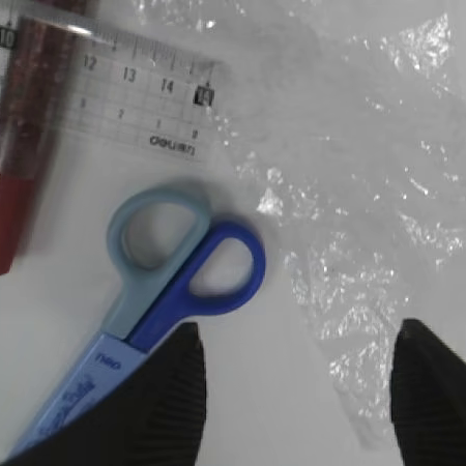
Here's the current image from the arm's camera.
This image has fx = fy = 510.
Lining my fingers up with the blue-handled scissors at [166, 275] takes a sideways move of 4.2 cm to the left.
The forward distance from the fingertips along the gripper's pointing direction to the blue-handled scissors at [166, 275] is 4.7 cm.
